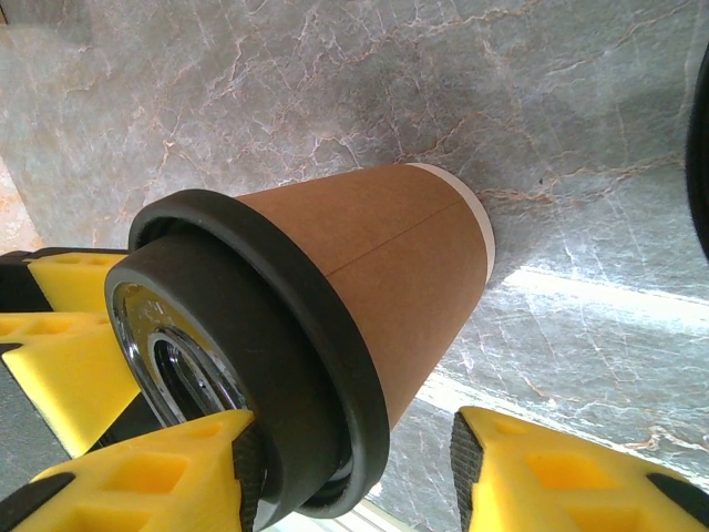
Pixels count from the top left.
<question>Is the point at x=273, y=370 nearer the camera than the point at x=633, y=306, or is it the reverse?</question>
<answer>point at x=273, y=370</answer>
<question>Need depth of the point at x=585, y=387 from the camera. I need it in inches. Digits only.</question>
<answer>6.1</answer>
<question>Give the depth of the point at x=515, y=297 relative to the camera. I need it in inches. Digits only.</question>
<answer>6.2</answer>
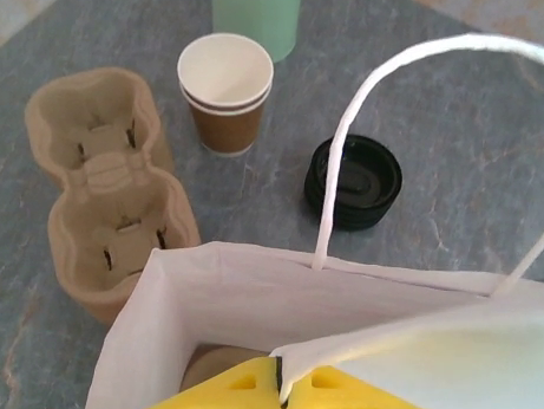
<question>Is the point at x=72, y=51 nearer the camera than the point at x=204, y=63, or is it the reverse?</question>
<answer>point at x=204, y=63</answer>
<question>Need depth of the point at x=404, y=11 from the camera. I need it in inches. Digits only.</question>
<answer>25.2</answer>
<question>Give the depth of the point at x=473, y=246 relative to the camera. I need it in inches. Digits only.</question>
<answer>19.0</answer>
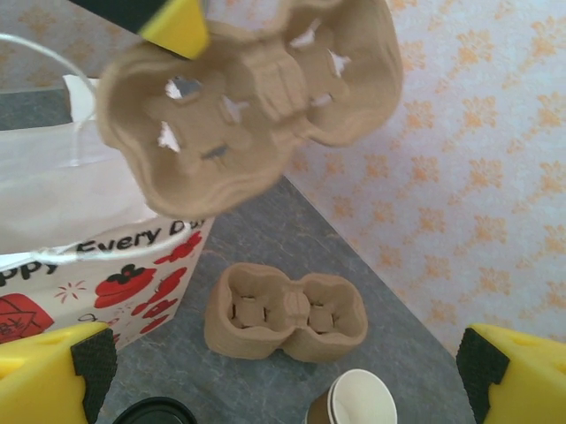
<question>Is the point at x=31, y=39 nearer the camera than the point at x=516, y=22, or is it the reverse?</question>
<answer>point at x=516, y=22</answer>
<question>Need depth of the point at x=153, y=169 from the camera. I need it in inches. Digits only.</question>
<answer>8.2</answer>
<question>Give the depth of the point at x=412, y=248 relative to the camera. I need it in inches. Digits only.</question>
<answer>26.3</answer>
